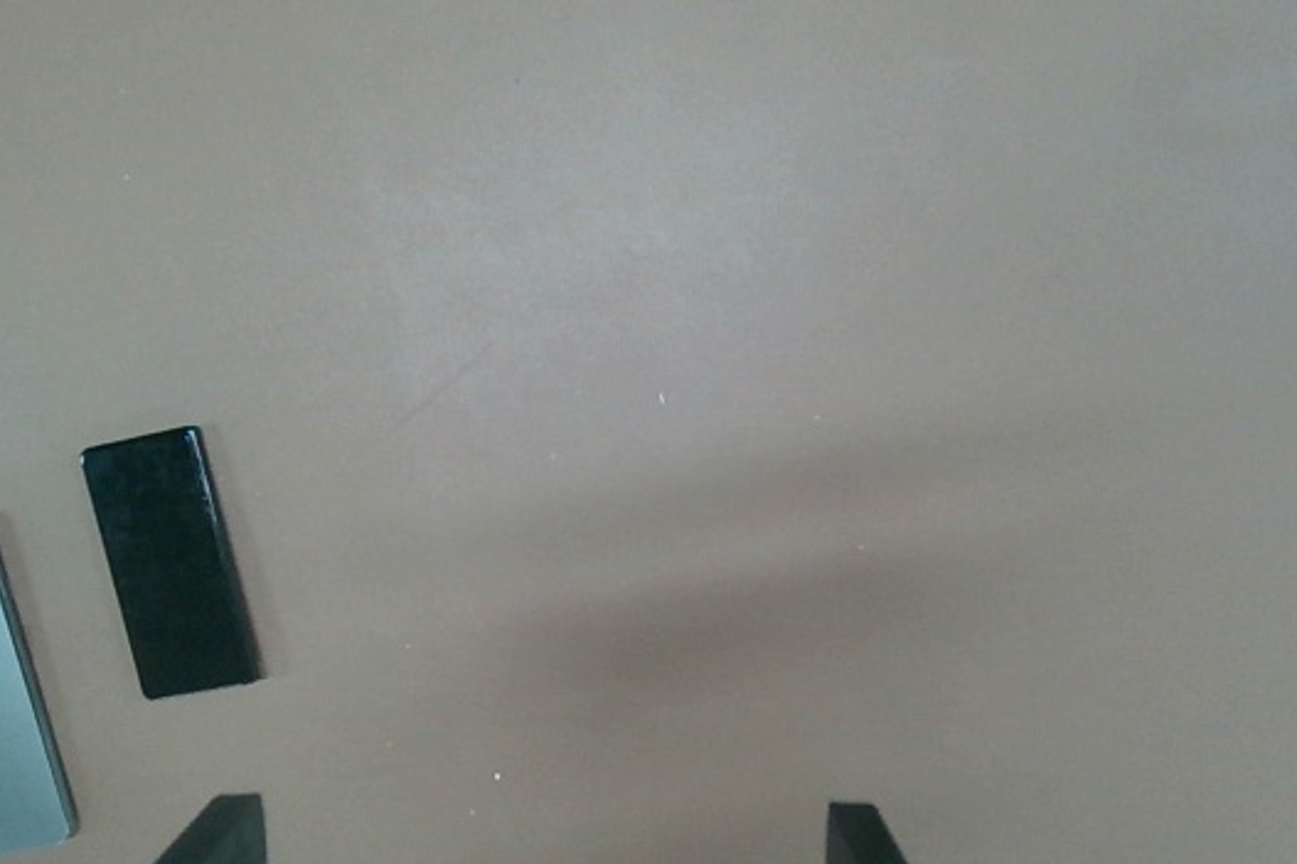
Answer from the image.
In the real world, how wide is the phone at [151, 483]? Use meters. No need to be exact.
0.07 m
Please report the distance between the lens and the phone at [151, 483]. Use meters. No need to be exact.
0.56 m
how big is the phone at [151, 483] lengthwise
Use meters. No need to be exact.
0.16 m
